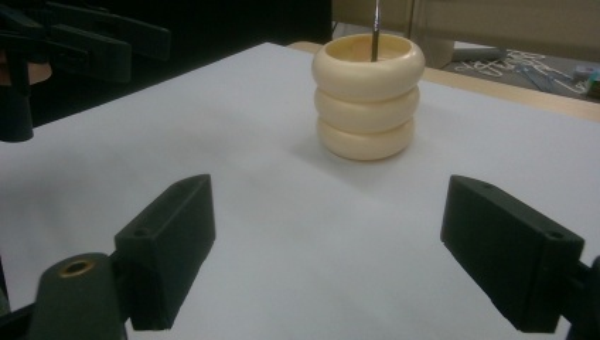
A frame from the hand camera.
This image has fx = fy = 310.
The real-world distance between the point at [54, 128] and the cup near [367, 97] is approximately 0.428 metres.
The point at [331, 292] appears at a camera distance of 0.206 metres.
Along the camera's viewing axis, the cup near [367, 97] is 0.260 metres out.
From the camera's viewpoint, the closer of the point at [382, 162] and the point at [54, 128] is the point at [382, 162].
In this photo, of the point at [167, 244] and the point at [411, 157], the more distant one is the point at [411, 157].
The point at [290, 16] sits 1.024 metres from the camera.
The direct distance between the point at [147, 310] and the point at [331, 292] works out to 0.157 metres.
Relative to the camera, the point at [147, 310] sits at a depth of 0.068 metres.
